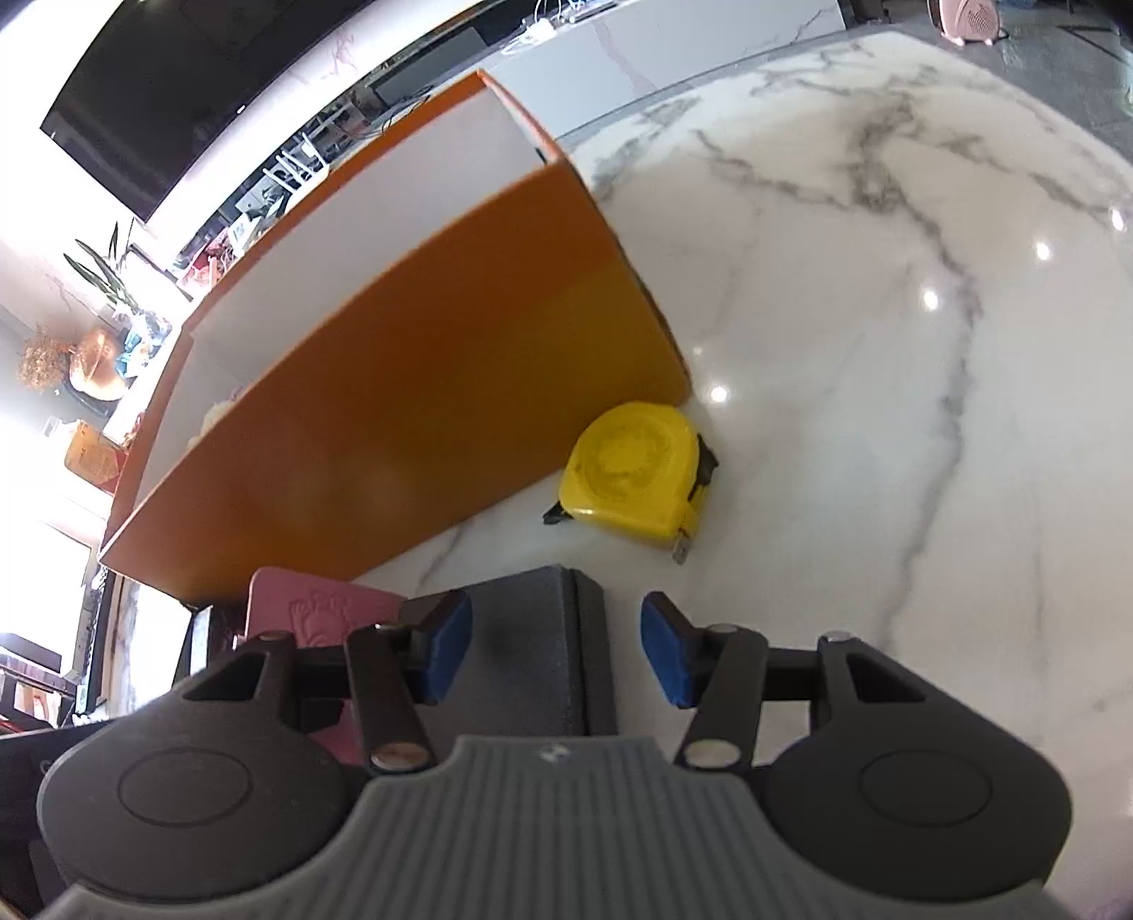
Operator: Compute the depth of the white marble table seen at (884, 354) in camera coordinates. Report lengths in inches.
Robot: 7.0 inches
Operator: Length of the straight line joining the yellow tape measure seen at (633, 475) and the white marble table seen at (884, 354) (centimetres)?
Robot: 11.4 centimetres
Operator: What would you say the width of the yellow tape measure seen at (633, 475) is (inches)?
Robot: 2.1 inches
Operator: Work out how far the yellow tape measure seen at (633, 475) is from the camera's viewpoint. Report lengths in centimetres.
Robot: 18.7 centimetres
